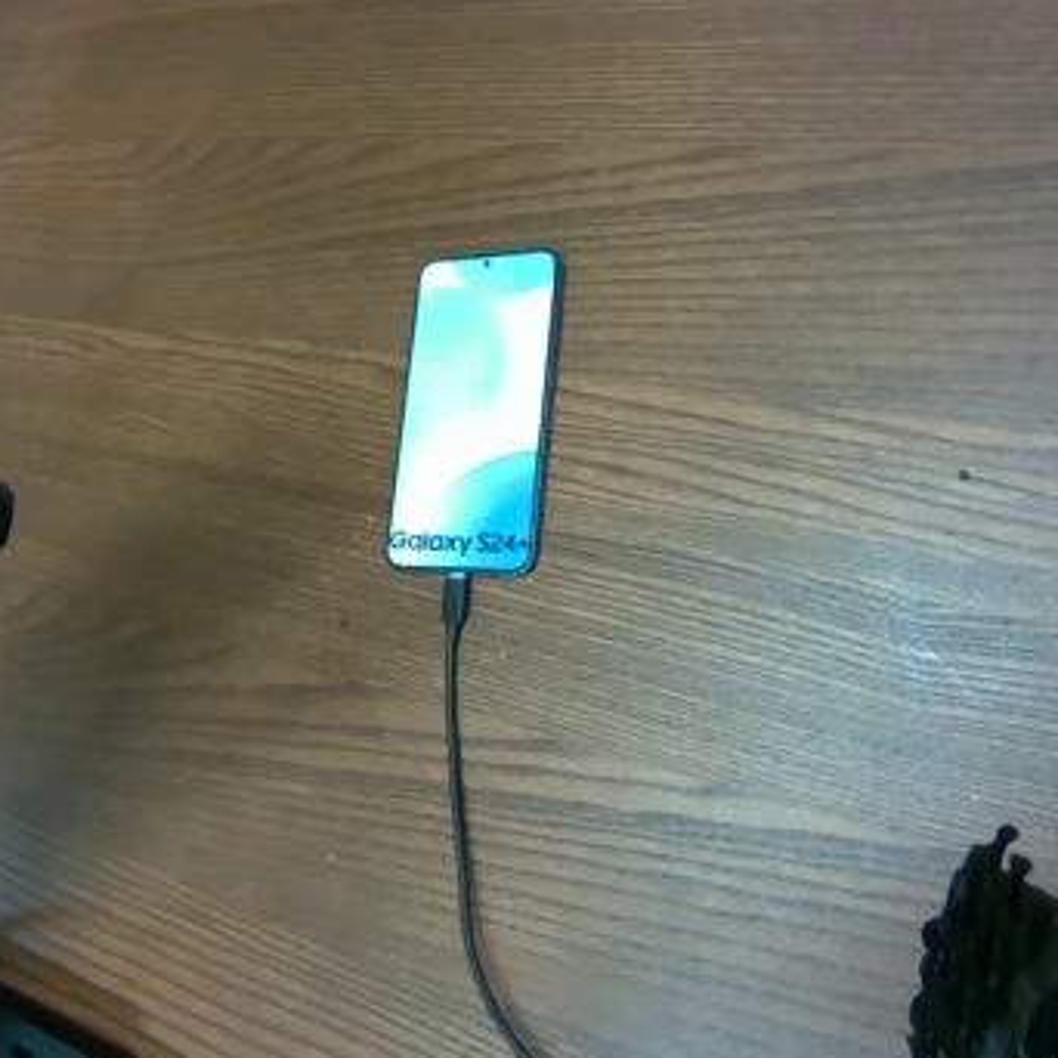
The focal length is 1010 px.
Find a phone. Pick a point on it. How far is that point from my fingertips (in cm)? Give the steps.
Where the fingertips would meet: pixel (452, 911), depth ≈ 9.5 cm
Phone: pixel (487, 298), depth ≈ 49.0 cm
Forward = object depth - fingertip depth = 49.0 - 9.5 = 39.5 cm
Right of the fingertips ≈ 1.6 cm
Down from the fingertips ≈ -15.4 cm
Straight-line distance = sqrt(forward^2 + right^2 + down^2) = sqrt(39.5^2 + 1.6^2 + (-15.4)^2) = 42.4 cm
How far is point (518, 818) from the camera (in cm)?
44.1
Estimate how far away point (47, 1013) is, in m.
0.512
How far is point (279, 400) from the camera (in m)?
0.540
